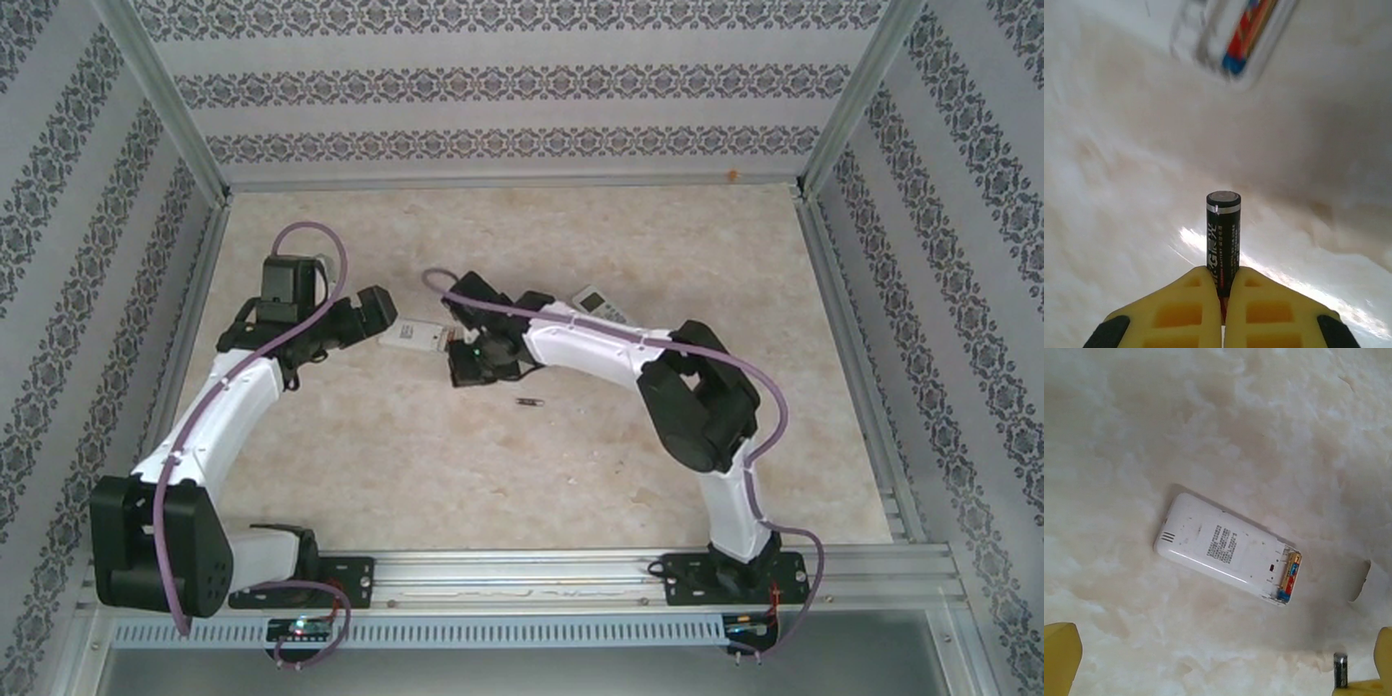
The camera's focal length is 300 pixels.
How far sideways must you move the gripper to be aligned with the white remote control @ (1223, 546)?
left 0.4 cm
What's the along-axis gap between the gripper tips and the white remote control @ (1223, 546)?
13.6 cm
